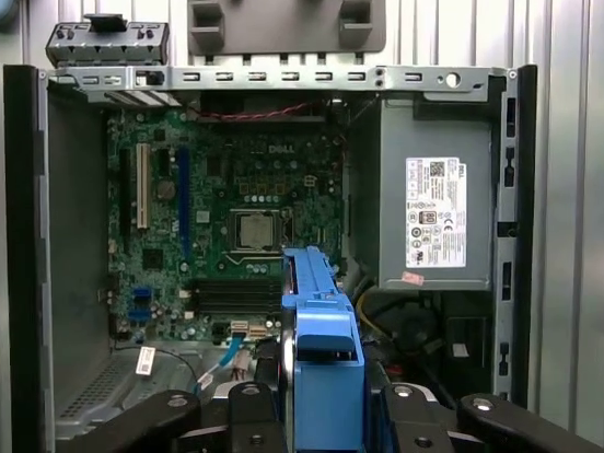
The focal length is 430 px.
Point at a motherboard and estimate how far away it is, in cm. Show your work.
Location: (211, 198)
Edges: (109, 224), (342, 228)
Apparent size = √((342 - 109)² + (228 - 224)²) = 233 px
Physical size ≈ 24.2 cm
Distance from the camera = focal length · physical size / apparent size = 430 · 24.2 / 233 = 44.7 cm
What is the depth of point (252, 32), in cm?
45.1
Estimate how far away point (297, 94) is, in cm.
29.6
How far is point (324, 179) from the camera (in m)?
0.45
